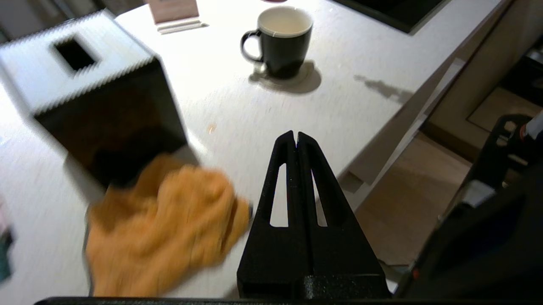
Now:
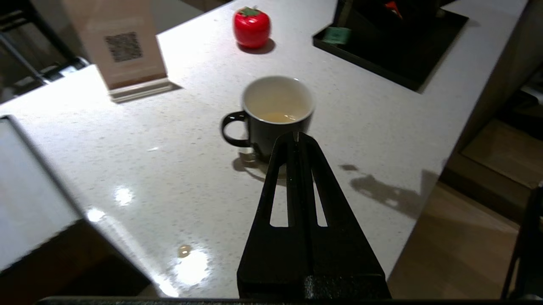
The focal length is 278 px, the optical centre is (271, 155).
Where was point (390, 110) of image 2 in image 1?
[381, 47]
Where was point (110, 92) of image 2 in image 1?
[157, 26]
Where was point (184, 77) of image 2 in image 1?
[211, 17]
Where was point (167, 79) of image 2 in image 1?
[198, 18]
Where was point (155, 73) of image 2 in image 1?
[189, 13]
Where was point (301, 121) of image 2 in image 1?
[300, 36]
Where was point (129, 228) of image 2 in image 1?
hidden
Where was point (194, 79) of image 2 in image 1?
[220, 19]
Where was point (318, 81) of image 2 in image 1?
[323, 24]
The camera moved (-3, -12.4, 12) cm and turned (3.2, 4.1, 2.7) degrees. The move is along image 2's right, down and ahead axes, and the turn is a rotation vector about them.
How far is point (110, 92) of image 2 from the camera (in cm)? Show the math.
In image 1: (157, 26)
Lens distortion: small
With the camera's turn undone = (157, 26) rotated by (-3.2, -4.1, -2.7) degrees = (130, 46)
Parallax in y = 46 - 92 = -46 px
Pixels from centre = 46 - 155 = -109 px
Depth = (focal length × move down - pixels from centre × move ahead) / parallax = (278 × (-12.4) - (-109) × 12) / (-46) = (-3447.2 - (-1308)) / (-46) = -2139.2 / (-46) = 46.5 cm
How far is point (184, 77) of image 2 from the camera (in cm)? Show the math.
In image 1: (211, 17)
Lens distortion: small
With the camera's turn undone = (211, 17) rotated by (-3.2, -4.1, -2.7) degrees = (186, 37)
Parallax in y = 37 - 77 = -40 px
Pixels from centre = 37 - 155 = -118 px
Depth = (focal length × move down - pixels from centre × move ahead) / parallax = (278 × (-12.4) - (-118) × 12) / (-40) = (-3447.2 - (-1416)) / (-40) = -2031.2 / (-40) = 50.8 cm
